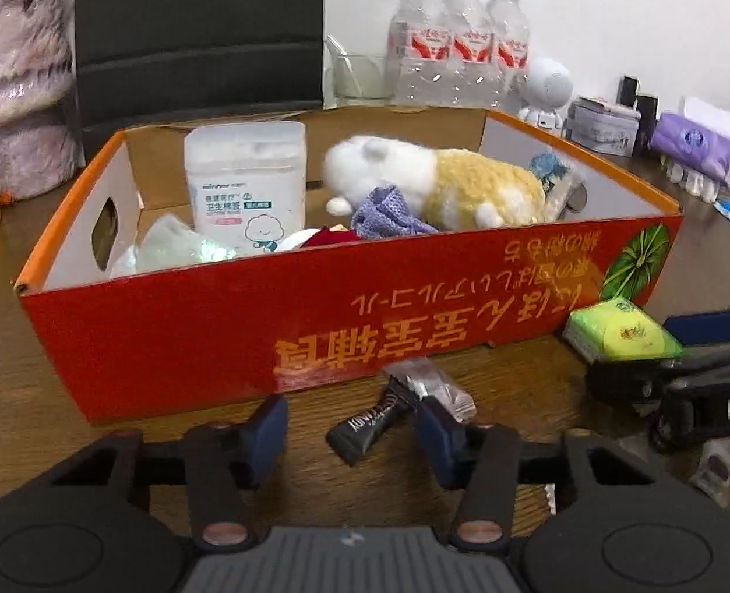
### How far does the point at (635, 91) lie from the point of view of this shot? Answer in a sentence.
The point at (635, 91) appears at a camera distance of 61.3 cm.

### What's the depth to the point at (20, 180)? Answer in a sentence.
From the viewpoint of this photo, the point at (20, 180) is 35.2 cm away.

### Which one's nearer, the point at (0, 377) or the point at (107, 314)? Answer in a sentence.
Between the point at (0, 377) and the point at (107, 314), the one more in the foreground is the point at (107, 314).

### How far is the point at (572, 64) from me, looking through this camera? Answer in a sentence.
Seen from the camera, the point at (572, 64) lies at a depth of 58.8 cm.

